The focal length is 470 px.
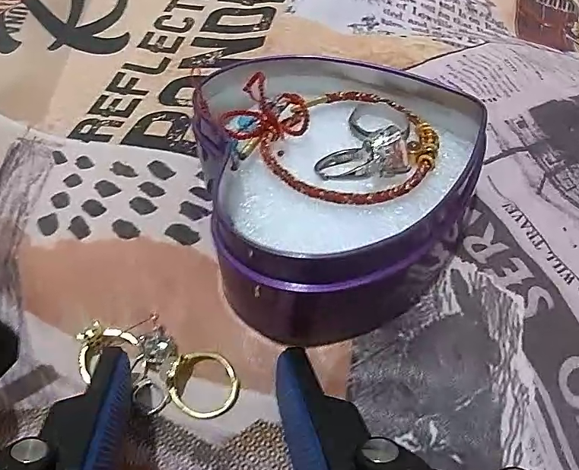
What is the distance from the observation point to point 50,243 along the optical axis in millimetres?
150

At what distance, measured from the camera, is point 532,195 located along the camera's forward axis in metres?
0.165

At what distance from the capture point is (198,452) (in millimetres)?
110

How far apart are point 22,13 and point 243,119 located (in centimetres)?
19.2

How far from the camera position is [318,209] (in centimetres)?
13.2

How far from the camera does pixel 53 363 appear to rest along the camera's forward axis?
121 millimetres

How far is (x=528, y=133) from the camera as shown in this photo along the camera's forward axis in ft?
0.618

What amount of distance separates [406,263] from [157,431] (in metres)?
0.078

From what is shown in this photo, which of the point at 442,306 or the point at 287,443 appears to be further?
the point at 442,306

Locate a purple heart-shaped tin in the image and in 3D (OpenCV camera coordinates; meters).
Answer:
[364, 287], at (0.018, 0.013, 0.113)

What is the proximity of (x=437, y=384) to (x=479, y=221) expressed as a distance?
0.211 ft

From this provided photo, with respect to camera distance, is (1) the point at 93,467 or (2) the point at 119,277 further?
(2) the point at 119,277

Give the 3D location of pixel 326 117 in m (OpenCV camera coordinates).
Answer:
(0.014, -0.041, 0.162)

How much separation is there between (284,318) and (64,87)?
0.174 m

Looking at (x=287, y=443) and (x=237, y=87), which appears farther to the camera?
(x=237, y=87)

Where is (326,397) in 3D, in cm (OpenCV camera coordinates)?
(0.9, 3.5, 9.9)

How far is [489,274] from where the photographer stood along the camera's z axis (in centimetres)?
14.1

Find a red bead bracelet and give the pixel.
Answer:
(354, 193)

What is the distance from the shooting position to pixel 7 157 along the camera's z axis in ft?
0.559
